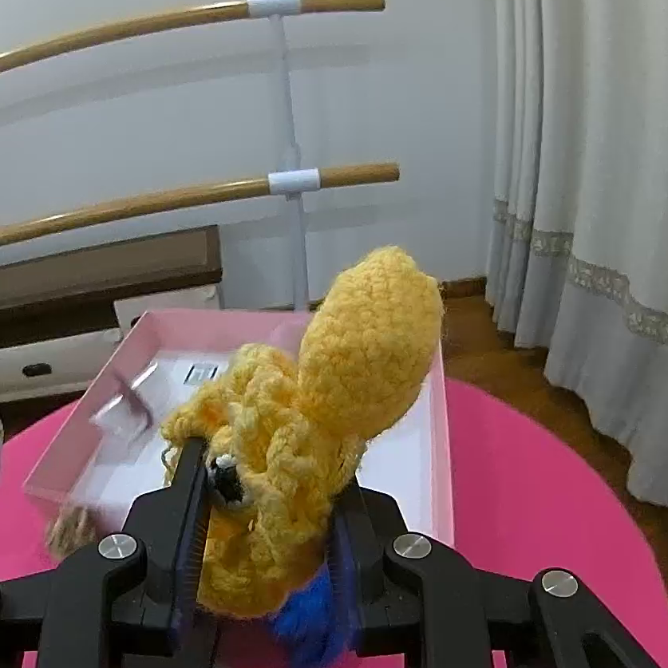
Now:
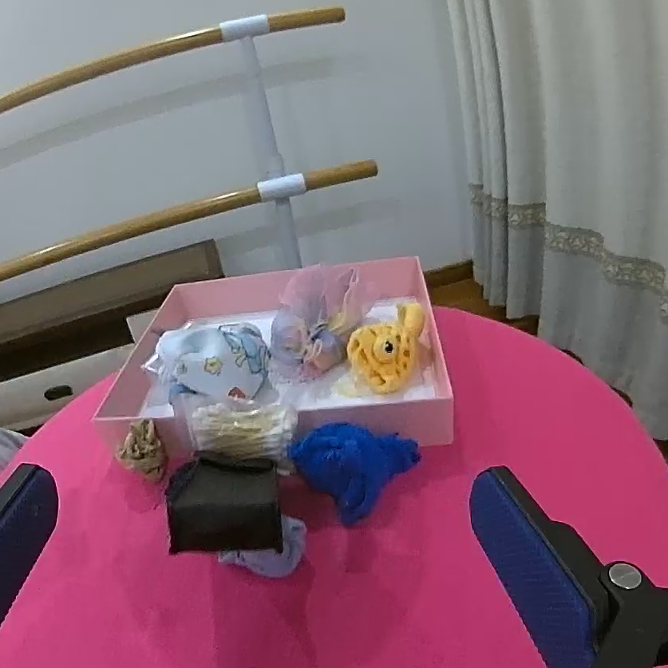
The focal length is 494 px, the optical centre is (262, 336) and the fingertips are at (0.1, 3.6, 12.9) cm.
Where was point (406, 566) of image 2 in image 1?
out of view
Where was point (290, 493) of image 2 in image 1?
[233, 638]
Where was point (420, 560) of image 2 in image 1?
out of view
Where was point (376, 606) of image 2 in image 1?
out of view
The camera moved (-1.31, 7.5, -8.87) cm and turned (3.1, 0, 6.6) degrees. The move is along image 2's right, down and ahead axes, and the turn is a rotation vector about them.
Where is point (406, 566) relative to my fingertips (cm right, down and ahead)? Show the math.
Same point in image 1: out of view, so can't triangulate
Depth ≈ 27.4 cm
Right of the camera ≈ 9.0 cm
Down from the camera ≈ 14.3 cm
From the fingertips = (right, down, depth) - fingertips = (9.0, 14.3, 27.4) - (0.1, 3.6, 12.9) = (8.9, 10.7, 14.5) cm
Between the fingers? no
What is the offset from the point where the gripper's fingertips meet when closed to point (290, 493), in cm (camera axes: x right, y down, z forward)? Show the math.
Same point in image 1: (233, 638)
Lens distortion: too large to triangulate
Depth ≈ 34.7 cm
Right of the camera ≈ 2.1 cm
Down from the camera ≈ 11.4 cm
From the fingertips = (right, down, depth) - fingertips = (2.1, 11.4, 34.7) - (0.1, 3.6, 12.9) = (2.0, 7.8, 21.8) cm
Between the fingers? no
